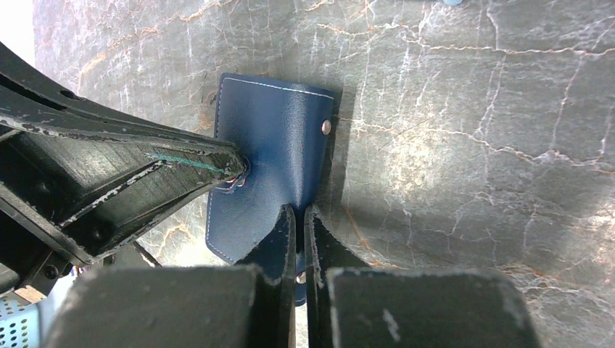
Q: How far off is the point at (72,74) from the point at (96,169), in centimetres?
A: 33.4cm
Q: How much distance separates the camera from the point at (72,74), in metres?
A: 0.379m
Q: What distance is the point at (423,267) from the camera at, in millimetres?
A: 126mm
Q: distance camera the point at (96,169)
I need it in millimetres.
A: 135mm
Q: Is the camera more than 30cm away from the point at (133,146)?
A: nope
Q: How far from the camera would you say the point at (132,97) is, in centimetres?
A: 27.9cm
